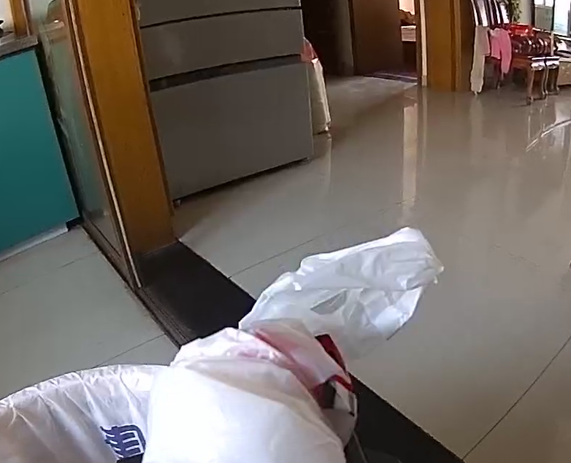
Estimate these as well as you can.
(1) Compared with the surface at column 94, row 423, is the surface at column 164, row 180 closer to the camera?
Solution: no
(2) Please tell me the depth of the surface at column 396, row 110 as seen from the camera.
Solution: 299.7 centimeters
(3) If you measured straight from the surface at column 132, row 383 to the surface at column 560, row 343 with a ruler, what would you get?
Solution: 101.5 centimeters
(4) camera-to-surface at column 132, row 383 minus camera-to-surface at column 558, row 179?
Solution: -158.4 centimeters
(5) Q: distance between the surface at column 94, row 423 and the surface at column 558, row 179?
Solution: 216.7 centimeters
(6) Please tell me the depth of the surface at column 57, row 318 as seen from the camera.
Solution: 115.5 centimeters
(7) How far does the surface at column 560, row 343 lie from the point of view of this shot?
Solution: 91.6 centimeters
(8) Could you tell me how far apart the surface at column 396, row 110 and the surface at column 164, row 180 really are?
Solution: 209.5 centimeters
